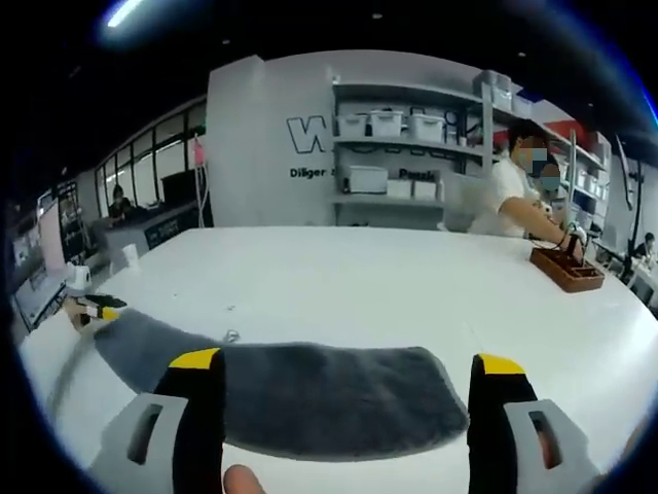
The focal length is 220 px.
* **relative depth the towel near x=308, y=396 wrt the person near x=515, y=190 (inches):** -21
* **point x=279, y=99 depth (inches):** 80
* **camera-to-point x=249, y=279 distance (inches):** 21
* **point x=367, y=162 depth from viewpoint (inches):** 91
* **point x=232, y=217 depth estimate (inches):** 102
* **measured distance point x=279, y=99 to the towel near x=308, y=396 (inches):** 111
